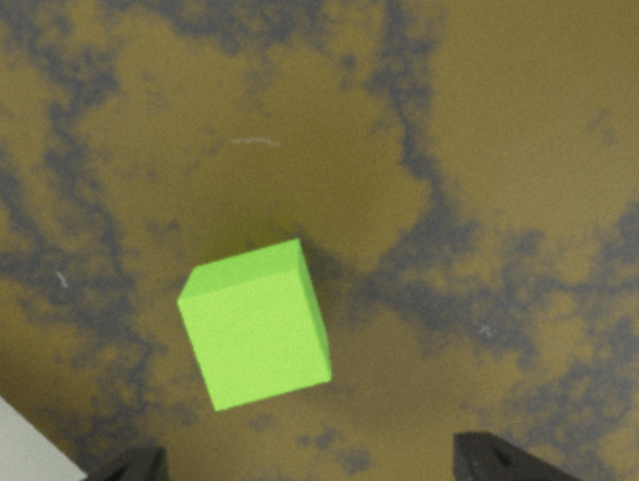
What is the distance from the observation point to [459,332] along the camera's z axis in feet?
0.617

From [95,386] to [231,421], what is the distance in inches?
1.48

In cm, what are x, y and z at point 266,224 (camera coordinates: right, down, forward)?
(-1.3, -0.4, 18.0)

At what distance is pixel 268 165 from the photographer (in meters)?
0.176

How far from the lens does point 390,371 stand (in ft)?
0.624

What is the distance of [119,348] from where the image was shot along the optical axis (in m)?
0.186

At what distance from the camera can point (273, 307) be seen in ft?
0.511

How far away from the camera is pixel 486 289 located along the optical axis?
0.185 m

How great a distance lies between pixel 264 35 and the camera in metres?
0.169

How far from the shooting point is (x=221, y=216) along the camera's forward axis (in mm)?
179

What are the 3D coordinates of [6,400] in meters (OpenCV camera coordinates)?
(-0.084, 0.043, 0.189)

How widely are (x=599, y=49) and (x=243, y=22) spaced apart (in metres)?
0.086
